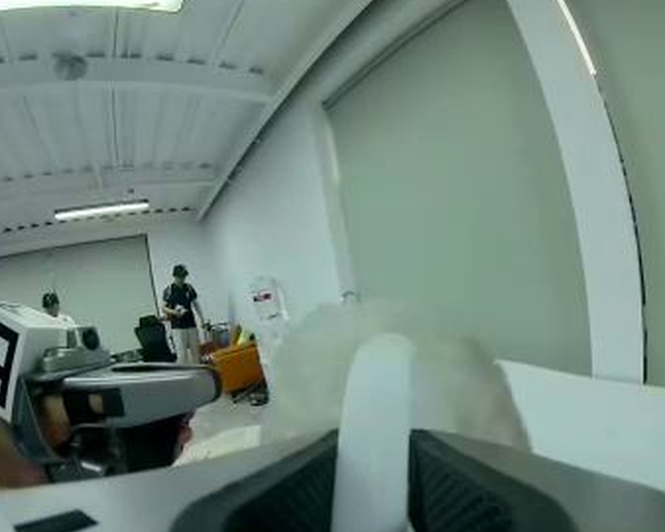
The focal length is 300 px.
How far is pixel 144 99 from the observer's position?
6.697 feet

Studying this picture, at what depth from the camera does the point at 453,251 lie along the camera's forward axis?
146.3 centimetres

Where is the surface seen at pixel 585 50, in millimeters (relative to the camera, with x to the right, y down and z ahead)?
(952, -889, 767)

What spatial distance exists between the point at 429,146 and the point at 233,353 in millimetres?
2616

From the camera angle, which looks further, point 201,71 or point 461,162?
point 201,71

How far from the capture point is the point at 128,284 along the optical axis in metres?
4.317

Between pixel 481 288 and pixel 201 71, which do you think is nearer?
pixel 481 288

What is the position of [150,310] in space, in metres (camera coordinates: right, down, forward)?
(-2.886, 0.664, 4.450)

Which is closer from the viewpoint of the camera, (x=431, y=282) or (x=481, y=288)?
(x=481, y=288)

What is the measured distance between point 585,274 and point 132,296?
210.56 inches

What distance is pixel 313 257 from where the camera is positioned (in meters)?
2.323

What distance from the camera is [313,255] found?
7.614ft

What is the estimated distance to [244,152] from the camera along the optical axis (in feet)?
10.460

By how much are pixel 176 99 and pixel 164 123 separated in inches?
14.08

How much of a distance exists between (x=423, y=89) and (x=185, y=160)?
277.2 centimetres

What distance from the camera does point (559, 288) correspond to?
1.034m

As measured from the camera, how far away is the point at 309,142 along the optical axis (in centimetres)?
216.7

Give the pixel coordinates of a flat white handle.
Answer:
[370,497]
